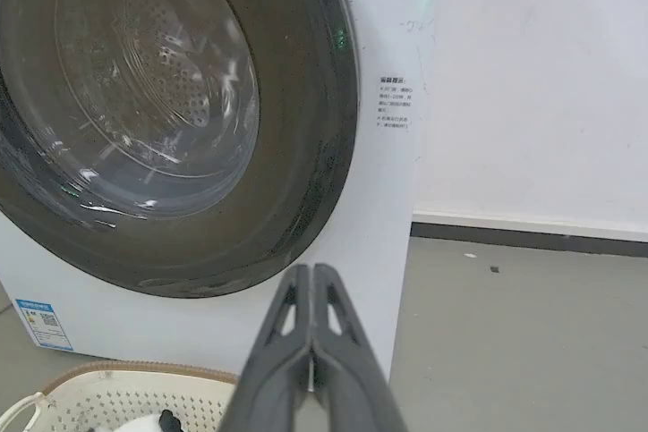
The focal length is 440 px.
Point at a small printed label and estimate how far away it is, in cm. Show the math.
Location: (395, 92)
Endpoints: (393, 127), (397, 76)
Apparent size = sqrt((397 - 393)**2 + (127 - 76)**2) = 51 px
True size ~ 4.6 cm
Distance = focal length * true size / apparent size = 440 * 4.6 / 51 = 39.7 cm
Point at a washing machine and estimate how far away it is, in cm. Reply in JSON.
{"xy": [167, 80], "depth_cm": 48.8}
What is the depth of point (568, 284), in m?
0.928
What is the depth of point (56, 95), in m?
0.516
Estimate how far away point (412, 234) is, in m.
1.083
